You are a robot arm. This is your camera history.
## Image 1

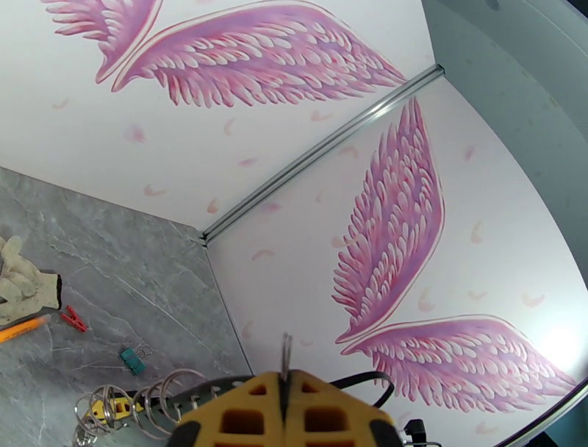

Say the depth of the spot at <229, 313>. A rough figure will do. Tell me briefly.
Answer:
Close to 0.96 m.
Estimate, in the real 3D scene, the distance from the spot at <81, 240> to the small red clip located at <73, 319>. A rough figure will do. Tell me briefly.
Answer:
Looks like 0.19 m.
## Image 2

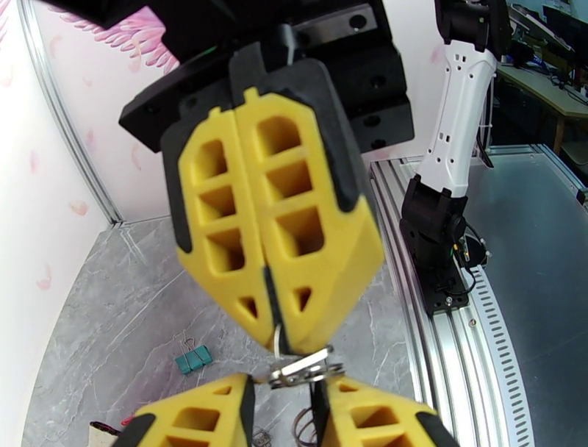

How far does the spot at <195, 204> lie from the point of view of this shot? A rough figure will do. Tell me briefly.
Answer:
0.08 m, roughly.
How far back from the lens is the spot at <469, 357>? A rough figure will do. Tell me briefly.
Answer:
Approximately 0.32 m.
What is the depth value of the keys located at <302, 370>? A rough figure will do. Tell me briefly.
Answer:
It's 0.07 m away.
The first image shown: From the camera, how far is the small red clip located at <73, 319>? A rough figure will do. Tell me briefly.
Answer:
It's 0.44 m away.
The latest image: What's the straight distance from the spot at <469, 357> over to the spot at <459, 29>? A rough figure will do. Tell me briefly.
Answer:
Around 0.41 m.
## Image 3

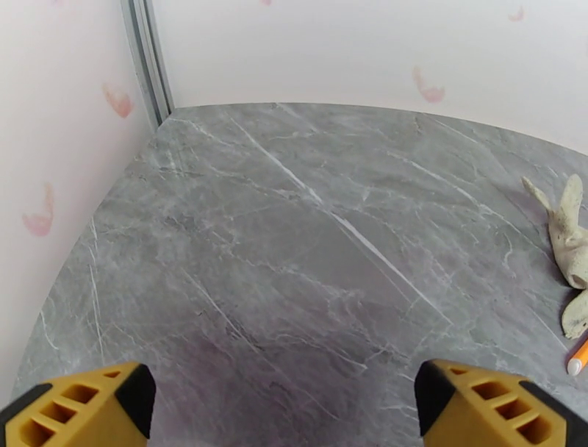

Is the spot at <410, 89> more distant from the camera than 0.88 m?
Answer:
No.
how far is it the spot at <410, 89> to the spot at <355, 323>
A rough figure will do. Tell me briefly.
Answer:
roughly 0.35 m
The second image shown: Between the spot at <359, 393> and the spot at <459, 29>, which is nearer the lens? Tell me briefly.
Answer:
The spot at <359, 393>, by the look of it.
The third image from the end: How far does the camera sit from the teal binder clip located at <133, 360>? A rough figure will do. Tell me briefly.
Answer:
It's about 0.50 m away.
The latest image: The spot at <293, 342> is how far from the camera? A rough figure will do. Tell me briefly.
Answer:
Around 0.18 m.
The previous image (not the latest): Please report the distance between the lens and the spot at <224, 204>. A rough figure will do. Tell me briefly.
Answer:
Approximately 0.08 m.
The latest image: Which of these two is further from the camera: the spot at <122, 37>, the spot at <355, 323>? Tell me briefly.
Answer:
The spot at <122, 37> is more distant.
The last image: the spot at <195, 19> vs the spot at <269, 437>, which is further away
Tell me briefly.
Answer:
The spot at <195, 19>.
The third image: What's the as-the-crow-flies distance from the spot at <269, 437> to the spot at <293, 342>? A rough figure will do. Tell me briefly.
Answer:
~0.06 m
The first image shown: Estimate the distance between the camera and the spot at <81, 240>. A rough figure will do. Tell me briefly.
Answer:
0.56 m, roughly.
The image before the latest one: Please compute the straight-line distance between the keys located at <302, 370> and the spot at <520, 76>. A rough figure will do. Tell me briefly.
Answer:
Estimated: 2.05 m.
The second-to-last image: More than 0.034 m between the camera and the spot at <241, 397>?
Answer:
Yes.
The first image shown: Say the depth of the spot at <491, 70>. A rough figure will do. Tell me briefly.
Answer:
About 1.63 m from the camera.
